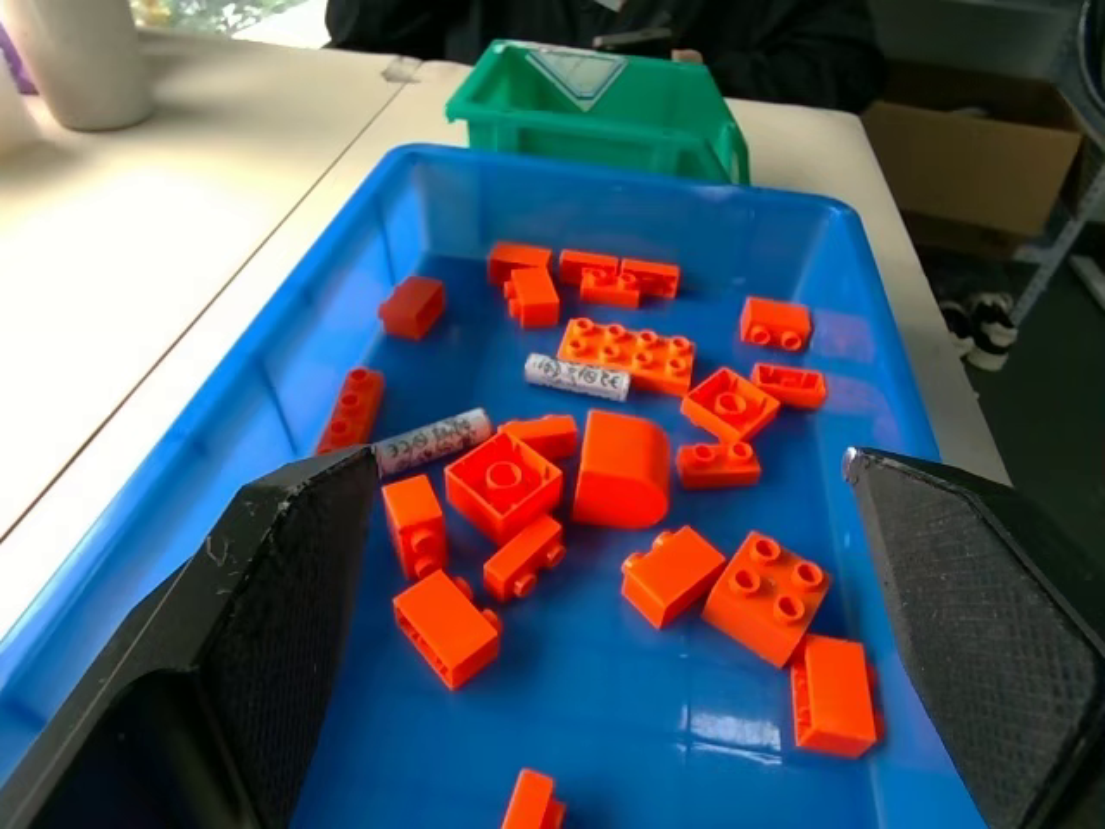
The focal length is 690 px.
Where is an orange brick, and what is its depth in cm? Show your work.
Pixel: (765, 600)
Edge pixels: (738, 642), (795, 555)
Span in pixels = sqrt((795 - 738)**2 + (642 - 555)**2) = 104 px
Physical span ~ 3.3 cm
Depth = focal length * physical span / span in pixels = 690 * 3.3 / 104 = 21.9 cm
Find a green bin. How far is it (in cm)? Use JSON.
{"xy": [615, 94], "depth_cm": 42.6}
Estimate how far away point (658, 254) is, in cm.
35.1
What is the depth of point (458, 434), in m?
0.254
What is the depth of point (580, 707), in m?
0.198
